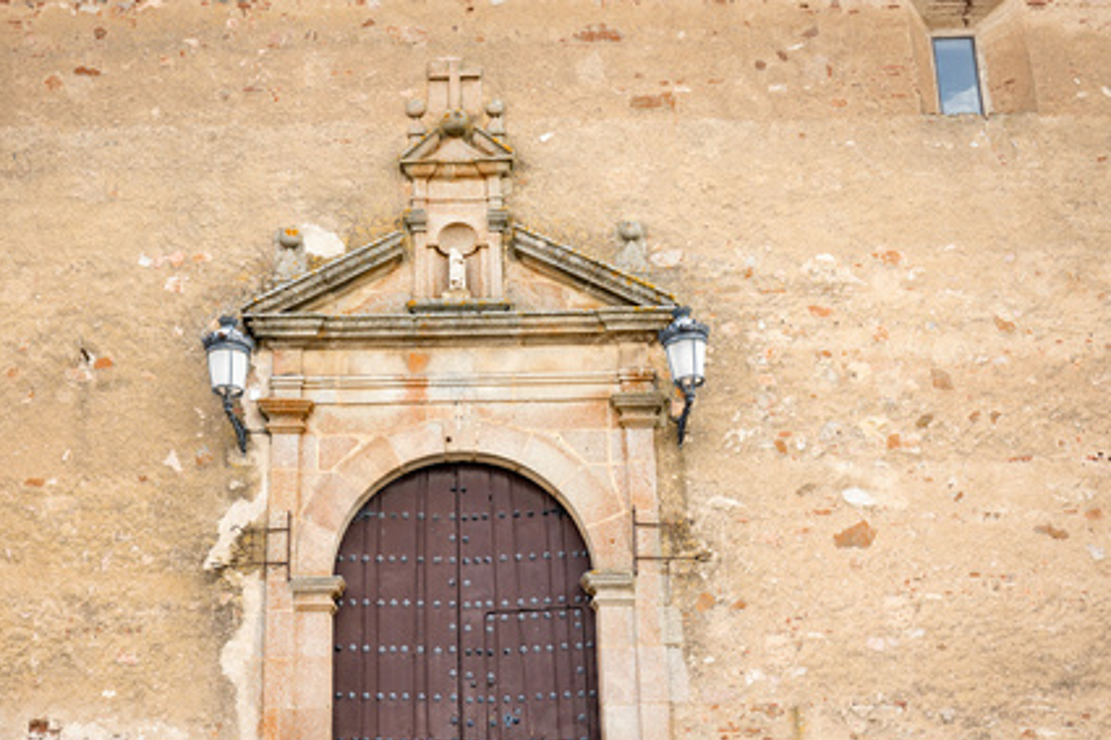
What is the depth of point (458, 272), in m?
7.184
